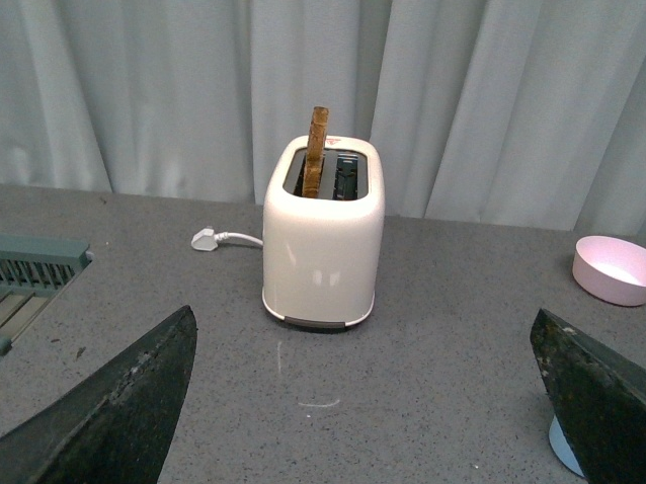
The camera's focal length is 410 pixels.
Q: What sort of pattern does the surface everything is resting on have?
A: Fine grey speckles
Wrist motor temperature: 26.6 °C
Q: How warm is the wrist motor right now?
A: 26.6 °C
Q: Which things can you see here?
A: Toaster, brown slice, white plug, pink bowl, blue round object, grey-green slatted rack, curtains, gripper fingers
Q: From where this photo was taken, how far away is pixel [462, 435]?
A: around 0.378 metres
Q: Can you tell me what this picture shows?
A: A cream toaster with a brown slice sticking out of it stands on a grey speckled surface in front of pale curtains, with two dark gripper fingers in the foreground.
